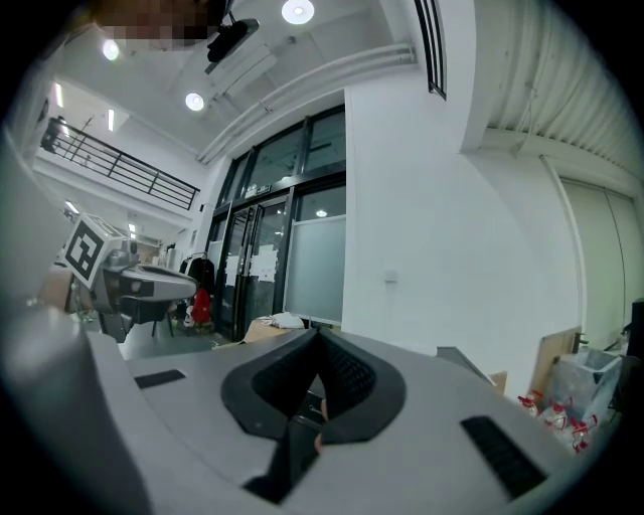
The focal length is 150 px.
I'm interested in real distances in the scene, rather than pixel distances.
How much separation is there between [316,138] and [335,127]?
424mm

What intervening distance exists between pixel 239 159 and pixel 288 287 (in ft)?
13.974

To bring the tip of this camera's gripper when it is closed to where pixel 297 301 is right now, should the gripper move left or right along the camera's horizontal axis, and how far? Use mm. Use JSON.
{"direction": "left", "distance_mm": 297}

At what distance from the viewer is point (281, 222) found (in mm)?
2226

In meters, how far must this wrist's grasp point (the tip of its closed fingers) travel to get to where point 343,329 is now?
1.216

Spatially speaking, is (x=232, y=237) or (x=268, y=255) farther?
(x=232, y=237)

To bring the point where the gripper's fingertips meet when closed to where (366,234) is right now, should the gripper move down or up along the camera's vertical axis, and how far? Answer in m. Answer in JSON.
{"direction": "up", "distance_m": 0.225}

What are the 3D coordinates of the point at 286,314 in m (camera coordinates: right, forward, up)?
(-0.391, 1.589, -0.656)

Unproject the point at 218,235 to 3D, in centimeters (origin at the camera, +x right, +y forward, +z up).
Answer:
(-248.4, 324.8, 46.3)

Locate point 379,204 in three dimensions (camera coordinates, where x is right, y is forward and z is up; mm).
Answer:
(512, 1250, 443)

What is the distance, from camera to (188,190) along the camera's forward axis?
145.64 inches

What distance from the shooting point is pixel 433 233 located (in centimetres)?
101.1

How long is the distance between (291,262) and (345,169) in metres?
1.413

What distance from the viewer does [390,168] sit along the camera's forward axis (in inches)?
49.66

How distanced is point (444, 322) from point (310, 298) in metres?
1.357

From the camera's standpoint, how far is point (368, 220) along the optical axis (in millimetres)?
1271

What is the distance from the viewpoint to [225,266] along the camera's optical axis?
270.2cm

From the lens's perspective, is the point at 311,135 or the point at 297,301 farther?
the point at 311,135

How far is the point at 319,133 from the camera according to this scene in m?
2.530

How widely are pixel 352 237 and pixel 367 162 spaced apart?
2.737 feet

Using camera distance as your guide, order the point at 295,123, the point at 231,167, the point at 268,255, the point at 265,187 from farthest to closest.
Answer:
the point at 231,167
the point at 295,123
the point at 265,187
the point at 268,255

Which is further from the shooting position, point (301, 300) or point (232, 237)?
point (232, 237)

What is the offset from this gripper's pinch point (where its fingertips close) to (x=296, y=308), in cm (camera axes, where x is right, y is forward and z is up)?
(-31.0, 171.7, -61.4)

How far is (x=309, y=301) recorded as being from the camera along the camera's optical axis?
5.786 feet

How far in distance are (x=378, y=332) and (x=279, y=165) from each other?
10.714ft

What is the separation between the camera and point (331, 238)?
1.803 meters

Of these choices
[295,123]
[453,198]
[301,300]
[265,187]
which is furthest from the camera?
[295,123]
